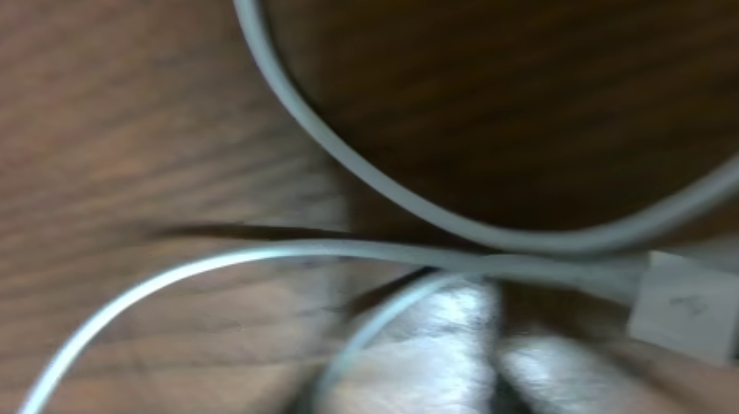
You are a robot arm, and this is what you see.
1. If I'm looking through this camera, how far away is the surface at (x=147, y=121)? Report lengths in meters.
0.096 m.
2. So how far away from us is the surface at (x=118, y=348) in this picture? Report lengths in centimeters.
Roughly 12.0 cm from the viewpoint.
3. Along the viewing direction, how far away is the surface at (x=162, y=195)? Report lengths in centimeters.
Roughly 10.2 cm from the viewpoint.
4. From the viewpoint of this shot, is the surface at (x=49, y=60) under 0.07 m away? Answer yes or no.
No.
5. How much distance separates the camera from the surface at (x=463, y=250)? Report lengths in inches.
I'd estimate 3.7 in.
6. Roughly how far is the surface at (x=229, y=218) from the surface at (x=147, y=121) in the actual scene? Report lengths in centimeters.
They're about 2.2 cm apart.
